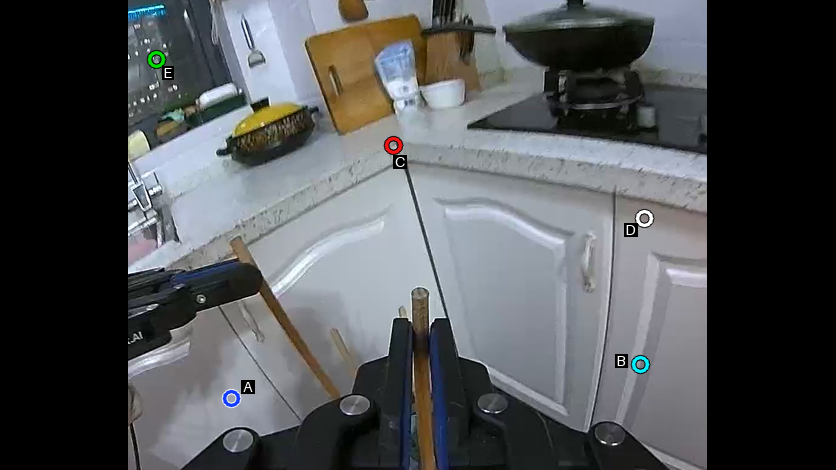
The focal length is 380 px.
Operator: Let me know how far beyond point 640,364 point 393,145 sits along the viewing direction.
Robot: 18.5cm
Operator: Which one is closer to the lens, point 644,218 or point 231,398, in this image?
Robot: point 644,218
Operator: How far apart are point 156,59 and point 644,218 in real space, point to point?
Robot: 139.6cm
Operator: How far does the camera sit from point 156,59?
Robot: 92.8cm
